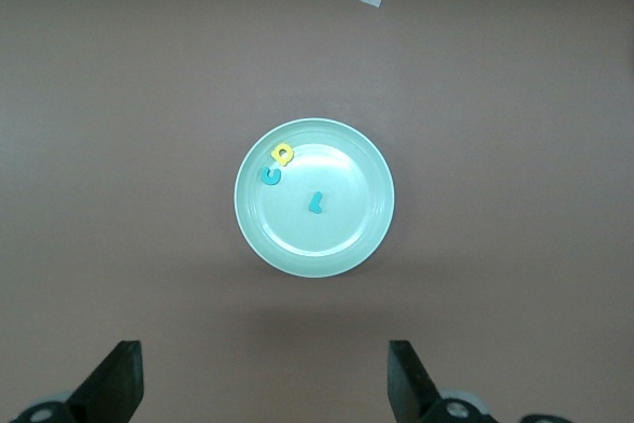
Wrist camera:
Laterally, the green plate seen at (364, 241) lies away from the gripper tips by 99 mm right.
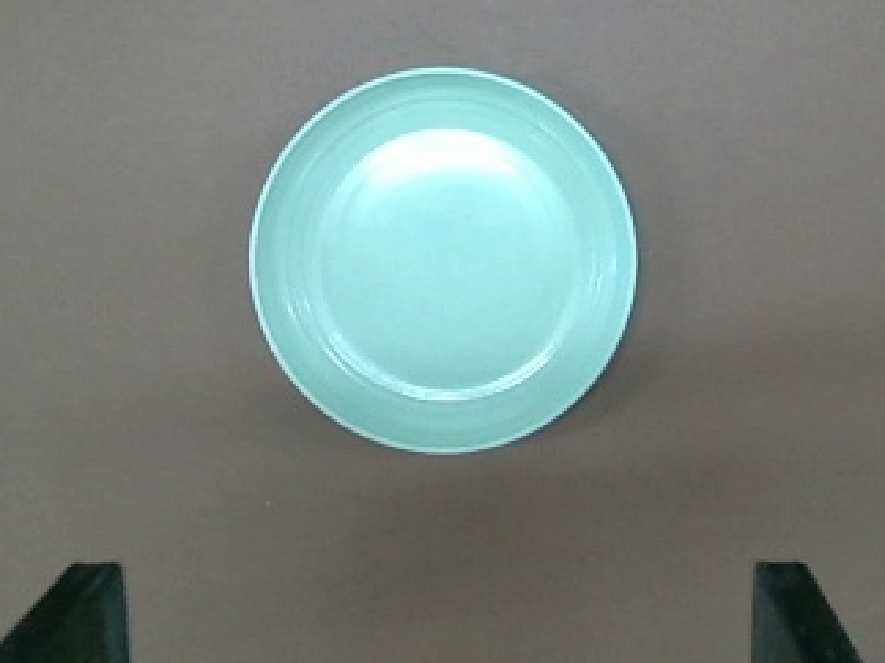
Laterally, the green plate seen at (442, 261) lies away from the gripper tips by 26 mm left.
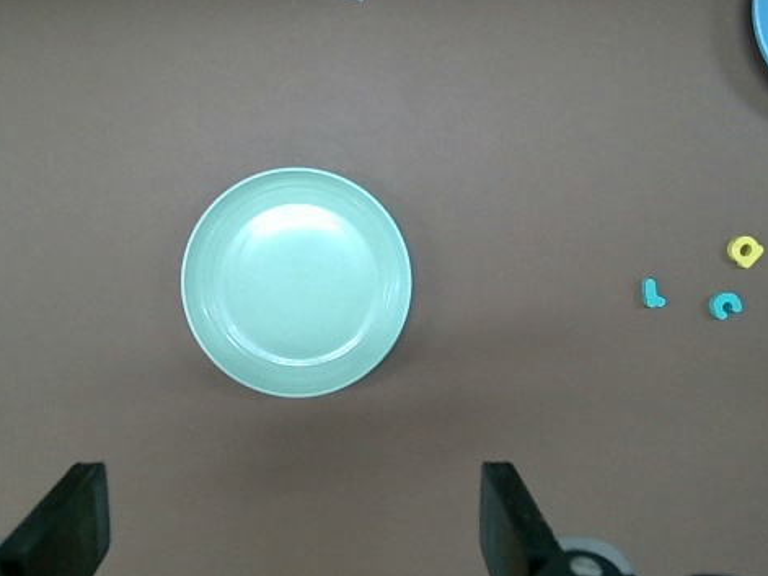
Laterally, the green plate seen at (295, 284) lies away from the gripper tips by 26 mm left.
